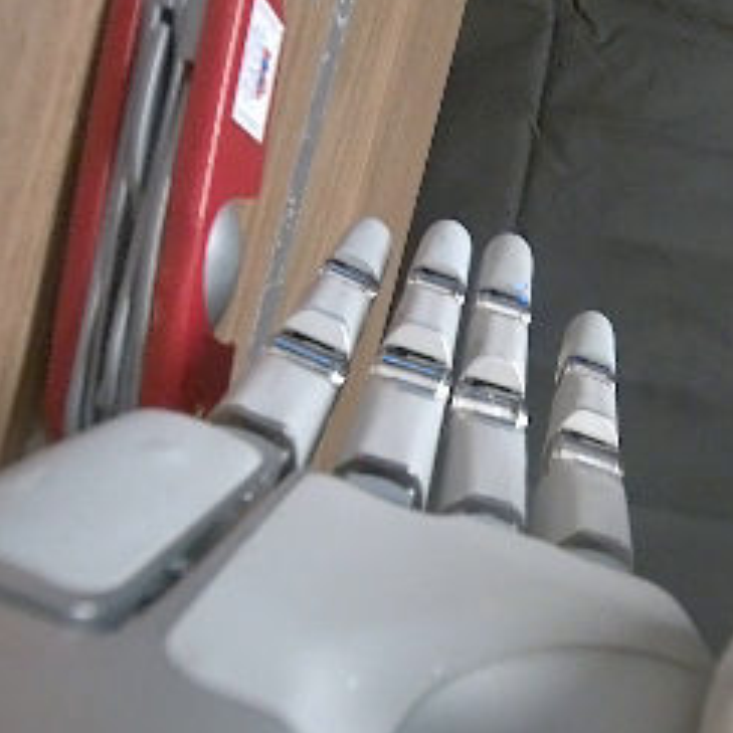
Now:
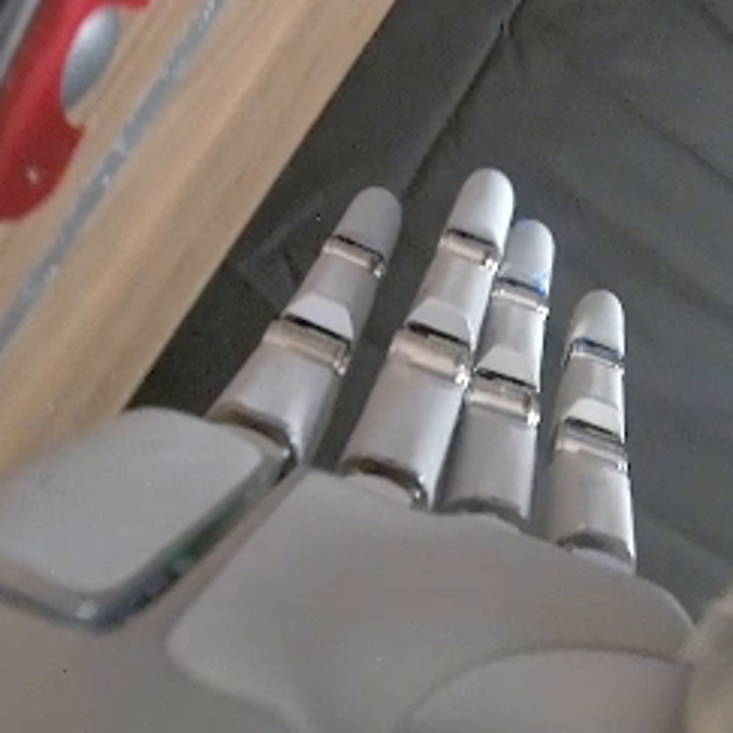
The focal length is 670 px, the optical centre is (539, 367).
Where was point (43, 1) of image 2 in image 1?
[168, 218]
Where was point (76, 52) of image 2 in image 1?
[211, 263]
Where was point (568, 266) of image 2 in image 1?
[678, 321]
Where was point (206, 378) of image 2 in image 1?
hidden
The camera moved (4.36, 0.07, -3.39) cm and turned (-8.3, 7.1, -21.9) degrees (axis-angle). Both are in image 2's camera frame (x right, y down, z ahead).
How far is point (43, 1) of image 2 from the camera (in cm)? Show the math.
In image 1: (168, 218)
Lens distortion: small, but non-square pixels can throw off triangulation
Estimated depth ≈ 16.5 cm
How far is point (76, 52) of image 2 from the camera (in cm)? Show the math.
In image 1: (211, 263)
Lens distortion: small, but non-square pixels can throw off triangulation
Estimated depth ≈ 17.4 cm
